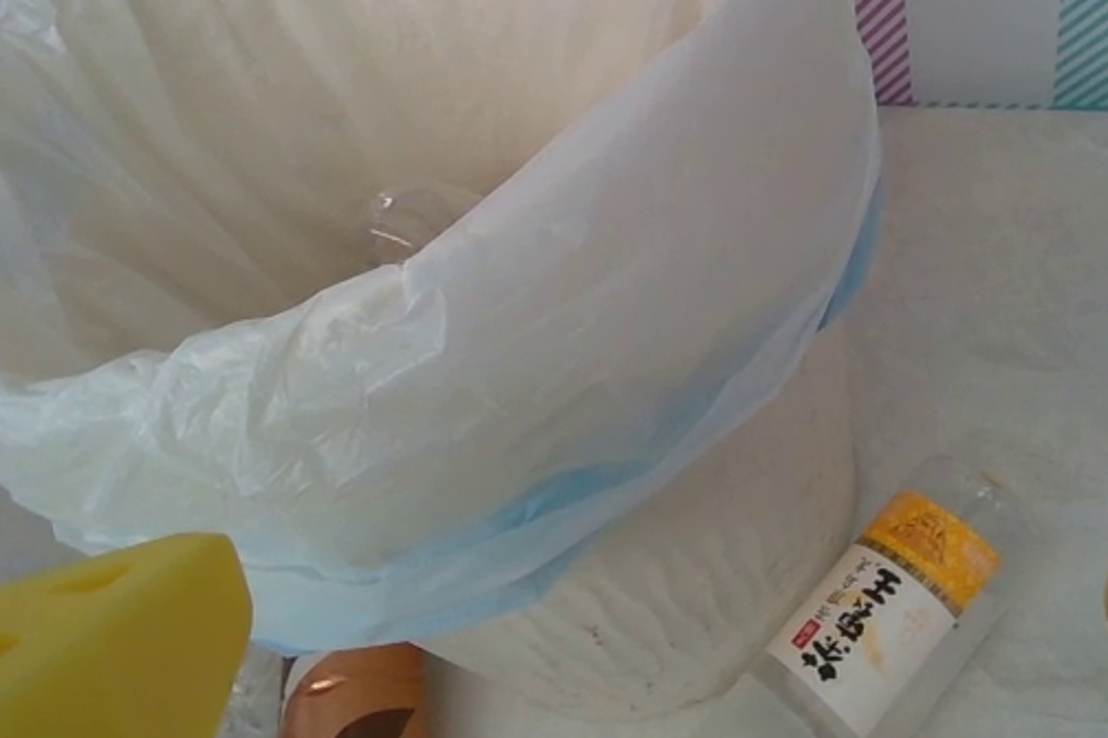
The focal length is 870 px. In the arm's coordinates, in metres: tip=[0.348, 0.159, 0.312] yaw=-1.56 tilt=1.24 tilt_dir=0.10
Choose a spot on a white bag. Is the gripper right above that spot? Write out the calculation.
White bag: pixel (626, 157)
Spot straight below the gripper: below the image
Gap right in the image ≈ -0.007 m
Gap up in the image ≈ 0.072 m
Image right, in the arm's axes = (cos(yaw), sin(yaw)) = (cos(-1.56), sin(-1.56)) = (0.011, -1.000)
Image up, in the arm's axes = (-sin(yaw), cos(yaw)) = (1.000, 0.011)
Move = gap right × image right + gap up × image up = -0.007 × (0.011, -1.000) + 0.072 × (1.000, 0.011) = (0.072, 0.008) m
Goal = tip + move = (0.348, 0.159) + (0.072, 0.008) = (0.420, 0.167) m
Distance to move = √(0.072² + 0.008²) = 0.072 m
Lined up (within 0.02 m)? 0.072 ≥ 0.02, so no
